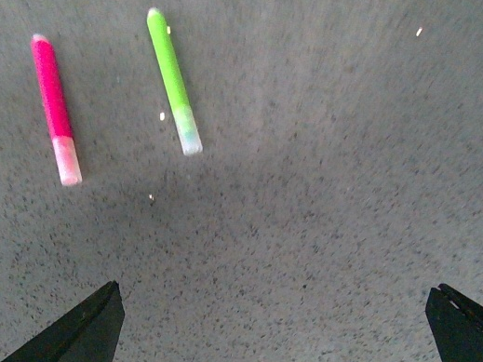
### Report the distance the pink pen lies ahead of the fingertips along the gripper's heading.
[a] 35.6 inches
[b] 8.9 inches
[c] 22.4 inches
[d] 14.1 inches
[b] 8.9 inches

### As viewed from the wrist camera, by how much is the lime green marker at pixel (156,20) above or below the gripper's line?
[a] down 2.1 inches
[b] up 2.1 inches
[b] up 2.1 inches

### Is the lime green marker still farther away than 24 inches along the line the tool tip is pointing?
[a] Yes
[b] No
[b] No

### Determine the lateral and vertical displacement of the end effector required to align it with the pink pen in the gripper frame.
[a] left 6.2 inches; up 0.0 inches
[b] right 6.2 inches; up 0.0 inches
[a] left 6.2 inches; up 0.0 inches

